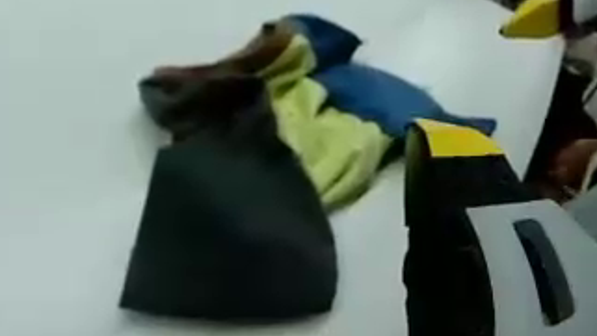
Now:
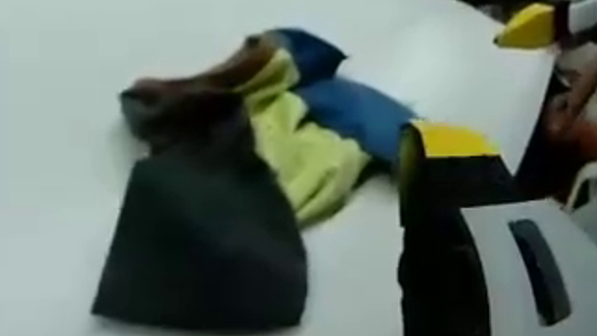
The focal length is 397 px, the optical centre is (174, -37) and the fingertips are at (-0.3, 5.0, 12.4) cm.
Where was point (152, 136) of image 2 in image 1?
[174, 124]
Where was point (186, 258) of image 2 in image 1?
[215, 246]
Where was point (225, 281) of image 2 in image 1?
[254, 268]
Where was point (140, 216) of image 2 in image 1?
[165, 205]
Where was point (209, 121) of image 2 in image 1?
[232, 107]
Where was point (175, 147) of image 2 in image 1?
[202, 132]
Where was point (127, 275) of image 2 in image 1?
[153, 266]
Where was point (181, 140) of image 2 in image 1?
[207, 124]
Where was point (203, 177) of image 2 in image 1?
[229, 162]
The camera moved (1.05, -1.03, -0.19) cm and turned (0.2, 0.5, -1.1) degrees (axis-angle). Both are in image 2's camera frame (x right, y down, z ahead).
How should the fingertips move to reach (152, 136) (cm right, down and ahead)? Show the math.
Same point in image 1: (174, 124)
Lens distortion: too large to triangulate
Depth: about 27.9 cm
Right of the camera: about -1.7 cm
Down from the camera: about 13.1 cm
Offset = (right, down, depth) - fingertips = (-1.7, 13.1, 27.9) - (-0.3, 5.0, 12.4) = (-1.4, 8.1, 15.5) cm
Would closing now pinch that exact spot? no
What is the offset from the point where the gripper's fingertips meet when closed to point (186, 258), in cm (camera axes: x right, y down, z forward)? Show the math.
Same point in image 1: (215, 246)
Lens distortion: too large to triangulate
Depth: about 17.5 cm
Right of the camera: about 0.7 cm
Down from the camera: about 16.5 cm
Offset = (right, down, depth) - fingertips = (0.7, 16.5, 17.5) - (-0.3, 5.0, 12.4) = (1.0, 11.5, 5.1) cm
Would closing now pinch that exact spot? no
